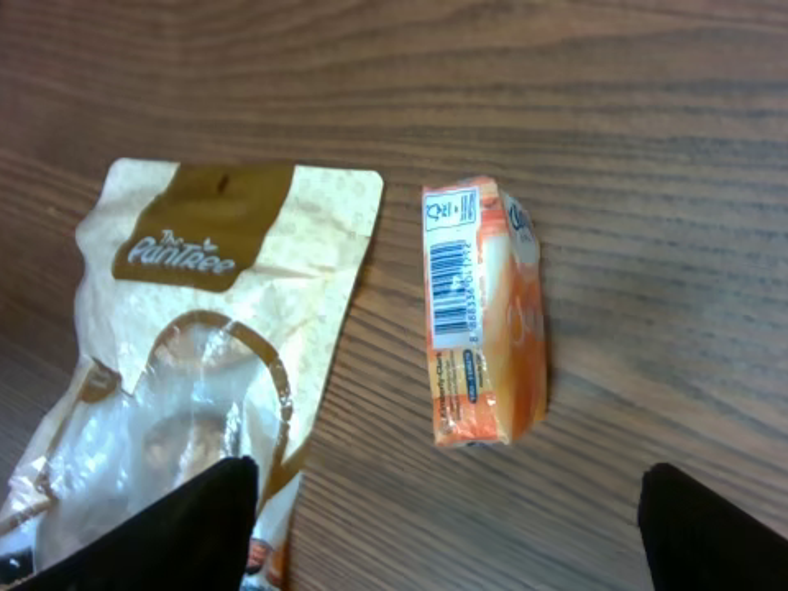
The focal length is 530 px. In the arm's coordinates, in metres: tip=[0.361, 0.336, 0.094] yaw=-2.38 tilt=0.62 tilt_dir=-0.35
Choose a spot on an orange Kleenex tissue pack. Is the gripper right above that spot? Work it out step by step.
Orange Kleenex tissue pack: at (486, 350)
Going straight down, the gripper lands at: (509, 444)
Error right in the image ≈ -0.006 m
Error up in the image ≈ 0.025 m
Image right, in the arm's axes = (cos(yaw), sin(yaw)) = (cos(-2.38), sin(-2.38)) = (-0.724, -0.690)
Image up, in the arm's axes = (-sin(yaw), cos(yaw)) = (0.690, -0.724)
Move = error right * image right + error up * image up = -0.006 * (-0.724, -0.690) + 0.025 * (0.690, -0.724) = (0.022, -0.014) m
New position = tip + move = (0.361, 0.336) + (0.022, -0.014) = (0.383, 0.322) m
Distance to move = sqrt(0.022^2 + (-0.014)^2) = 0.026 m
Lined up (within 0.02 m)? 0.026 >= 0.02, so no
